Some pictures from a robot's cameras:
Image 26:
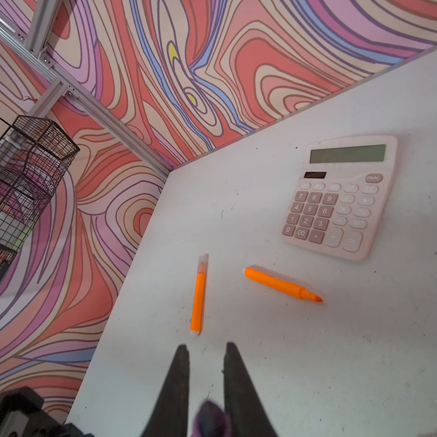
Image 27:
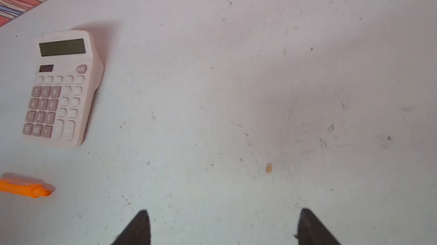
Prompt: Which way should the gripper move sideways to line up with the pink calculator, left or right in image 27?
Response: left

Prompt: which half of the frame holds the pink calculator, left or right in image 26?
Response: right

